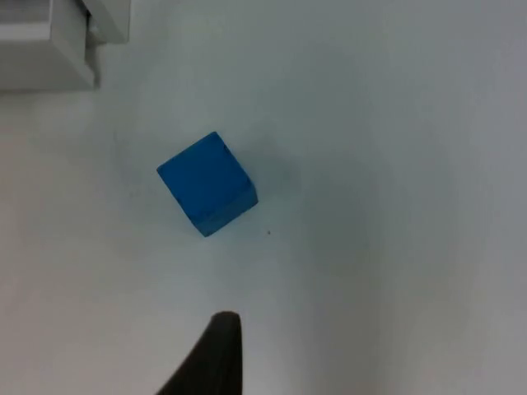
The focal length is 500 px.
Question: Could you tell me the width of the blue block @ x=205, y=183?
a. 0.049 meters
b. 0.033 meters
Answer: a. 0.049 meters

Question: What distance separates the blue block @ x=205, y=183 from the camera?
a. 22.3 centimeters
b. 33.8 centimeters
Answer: b. 33.8 centimeters

